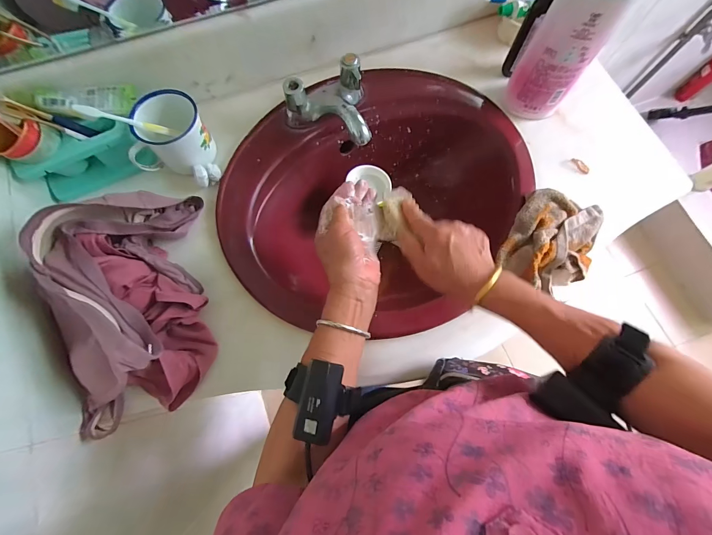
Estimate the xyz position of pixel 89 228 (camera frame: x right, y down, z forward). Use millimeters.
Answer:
(-365, -53, 442)

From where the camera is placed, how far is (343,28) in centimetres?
56.2

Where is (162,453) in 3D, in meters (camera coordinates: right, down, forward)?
(-0.329, 0.315, 0.549)

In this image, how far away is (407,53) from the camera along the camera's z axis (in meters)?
0.62

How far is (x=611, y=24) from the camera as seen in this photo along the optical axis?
1.388 feet

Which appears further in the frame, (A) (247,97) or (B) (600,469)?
(A) (247,97)

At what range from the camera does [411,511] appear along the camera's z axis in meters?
0.17

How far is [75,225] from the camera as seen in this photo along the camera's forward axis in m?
0.43

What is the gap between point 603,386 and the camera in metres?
0.27

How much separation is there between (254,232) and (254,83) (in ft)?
0.94

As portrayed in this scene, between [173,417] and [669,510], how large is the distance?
2.072 ft

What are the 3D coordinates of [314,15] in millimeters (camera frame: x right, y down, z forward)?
(-69, -414, 533)

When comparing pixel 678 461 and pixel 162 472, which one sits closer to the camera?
pixel 678 461

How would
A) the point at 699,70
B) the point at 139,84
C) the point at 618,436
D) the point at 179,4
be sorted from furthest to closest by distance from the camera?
1. the point at 699,70
2. the point at 179,4
3. the point at 139,84
4. the point at 618,436

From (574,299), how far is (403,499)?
152.6 cm

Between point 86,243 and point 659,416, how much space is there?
0.63m

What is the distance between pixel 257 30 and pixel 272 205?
27.4cm

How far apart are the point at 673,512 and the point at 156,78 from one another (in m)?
0.71

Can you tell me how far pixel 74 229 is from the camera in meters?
0.43

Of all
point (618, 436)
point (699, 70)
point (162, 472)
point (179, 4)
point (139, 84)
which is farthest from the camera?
point (699, 70)

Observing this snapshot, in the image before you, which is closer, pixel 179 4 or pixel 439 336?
pixel 439 336

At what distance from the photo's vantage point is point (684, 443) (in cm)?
23.6

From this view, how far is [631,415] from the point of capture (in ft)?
0.86
